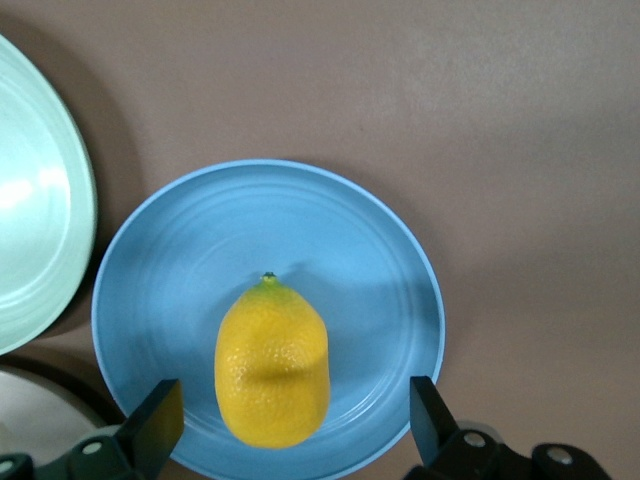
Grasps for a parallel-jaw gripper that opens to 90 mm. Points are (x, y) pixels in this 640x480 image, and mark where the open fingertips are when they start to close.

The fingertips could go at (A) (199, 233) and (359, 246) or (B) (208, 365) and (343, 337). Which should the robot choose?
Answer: B

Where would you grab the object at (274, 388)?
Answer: [[202, 356], [349, 345]]

